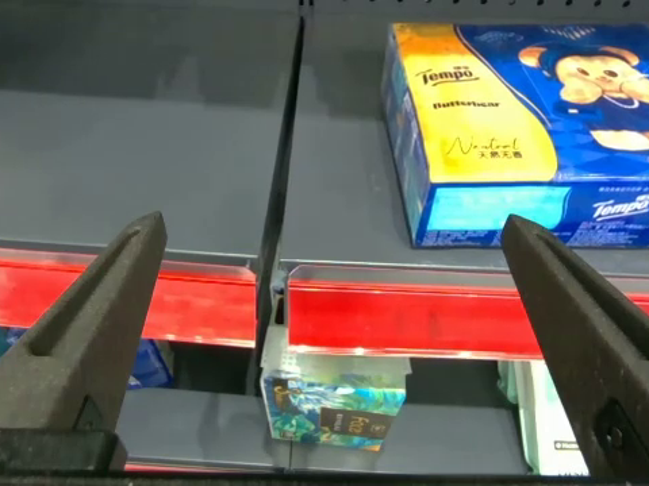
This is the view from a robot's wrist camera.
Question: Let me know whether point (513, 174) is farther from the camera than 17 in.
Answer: no

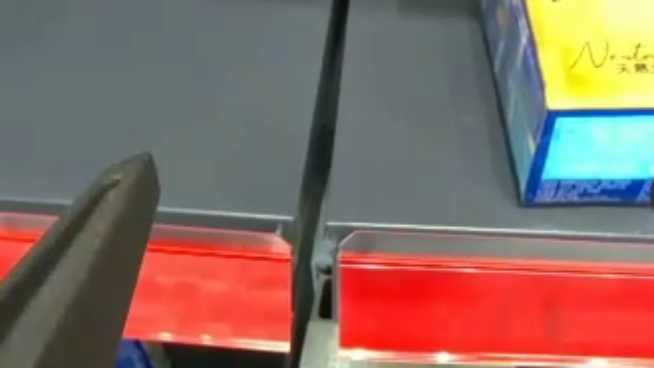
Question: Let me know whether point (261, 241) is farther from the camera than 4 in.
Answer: yes

